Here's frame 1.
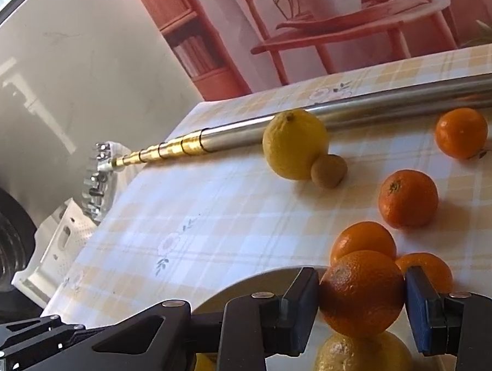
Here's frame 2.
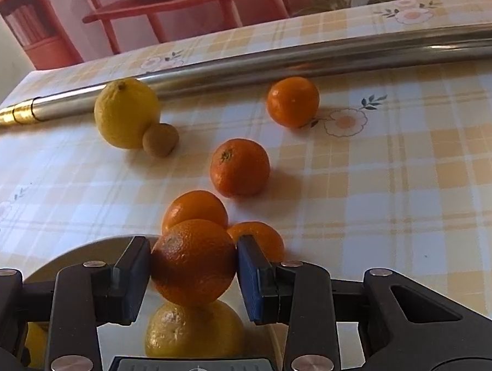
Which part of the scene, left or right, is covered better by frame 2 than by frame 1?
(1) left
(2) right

2

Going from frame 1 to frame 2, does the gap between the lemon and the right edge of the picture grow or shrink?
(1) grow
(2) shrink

1

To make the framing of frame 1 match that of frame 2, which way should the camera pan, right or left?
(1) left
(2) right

2

